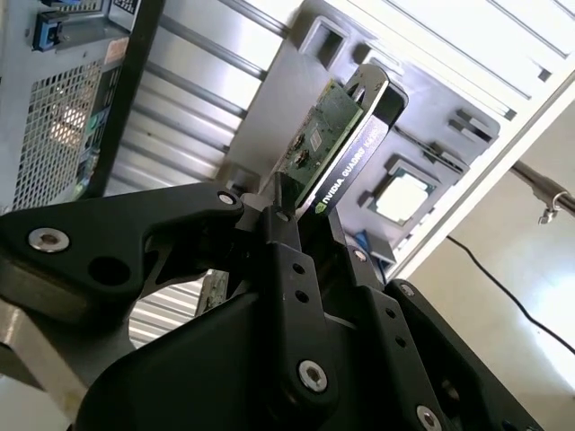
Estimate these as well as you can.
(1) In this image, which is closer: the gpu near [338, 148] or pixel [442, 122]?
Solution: The gpu near [338, 148].
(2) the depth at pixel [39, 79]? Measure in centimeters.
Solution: Approximately 18 centimeters.
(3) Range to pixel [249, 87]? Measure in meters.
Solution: Approximately 0.32 meters.
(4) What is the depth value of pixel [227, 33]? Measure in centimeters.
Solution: Approximately 29 centimeters.
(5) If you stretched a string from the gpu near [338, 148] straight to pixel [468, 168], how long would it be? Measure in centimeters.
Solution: Approximately 26 centimeters.
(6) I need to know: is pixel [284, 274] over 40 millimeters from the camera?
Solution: Yes.
